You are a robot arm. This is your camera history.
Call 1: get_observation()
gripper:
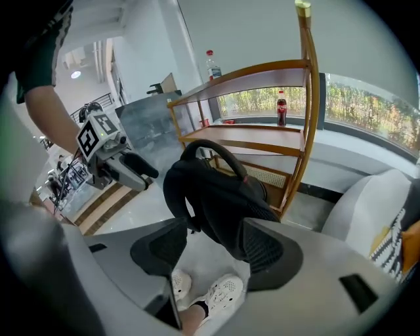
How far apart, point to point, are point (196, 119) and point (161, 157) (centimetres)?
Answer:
Straight line: 47.6 cm.
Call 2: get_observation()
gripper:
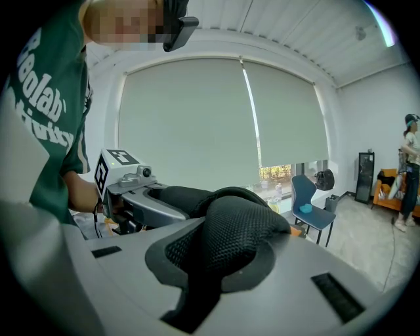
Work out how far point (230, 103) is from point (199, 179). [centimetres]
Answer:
Roughly 103.1 cm in a straight line.
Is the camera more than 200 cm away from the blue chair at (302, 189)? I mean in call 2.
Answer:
No
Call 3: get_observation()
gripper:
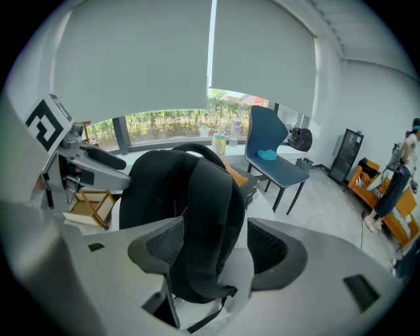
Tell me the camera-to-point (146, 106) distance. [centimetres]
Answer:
I'd estimate 68.0 cm.
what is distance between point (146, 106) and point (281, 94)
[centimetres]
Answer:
Looks like 149.0 cm.
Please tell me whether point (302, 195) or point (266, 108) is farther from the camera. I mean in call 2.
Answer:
It would be point (266, 108).
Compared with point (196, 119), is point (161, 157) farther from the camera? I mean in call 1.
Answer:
No
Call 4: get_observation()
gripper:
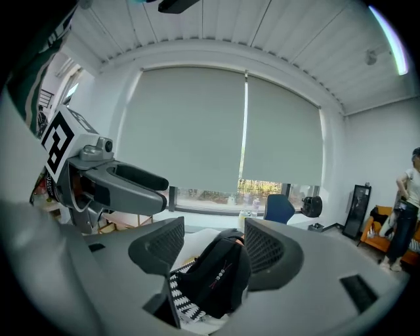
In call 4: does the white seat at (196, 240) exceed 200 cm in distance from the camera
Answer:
No
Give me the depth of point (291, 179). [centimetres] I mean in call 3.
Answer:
55.8 cm from the camera.
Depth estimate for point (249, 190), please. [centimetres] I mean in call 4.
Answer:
Roughly 148.2 cm from the viewpoint.
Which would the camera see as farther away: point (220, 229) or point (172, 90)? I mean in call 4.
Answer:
Point (172, 90) is further.
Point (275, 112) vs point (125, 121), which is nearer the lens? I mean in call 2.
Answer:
point (125, 121)
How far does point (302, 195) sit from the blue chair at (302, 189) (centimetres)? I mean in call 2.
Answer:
I get 7.2 cm.
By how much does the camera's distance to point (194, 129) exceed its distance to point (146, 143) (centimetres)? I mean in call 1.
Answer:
By about 26.5 cm.
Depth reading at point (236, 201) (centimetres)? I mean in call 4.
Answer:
Looks like 147.6 cm.
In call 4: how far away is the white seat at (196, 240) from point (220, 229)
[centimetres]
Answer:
~29.3 cm
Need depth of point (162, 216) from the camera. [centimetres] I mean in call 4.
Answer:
About 112.6 cm.
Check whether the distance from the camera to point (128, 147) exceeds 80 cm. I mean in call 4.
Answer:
Yes
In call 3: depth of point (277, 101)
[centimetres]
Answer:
Estimated at 94.9 cm.
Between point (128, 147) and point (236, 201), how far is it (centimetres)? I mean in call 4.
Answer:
Around 184.0 cm, point to point.
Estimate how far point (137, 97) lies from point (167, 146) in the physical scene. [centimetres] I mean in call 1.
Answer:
It's about 174.5 cm.
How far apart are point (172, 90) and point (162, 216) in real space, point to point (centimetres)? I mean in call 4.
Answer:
About 178.0 cm.
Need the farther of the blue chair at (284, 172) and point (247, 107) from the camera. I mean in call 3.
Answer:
Probably point (247, 107).
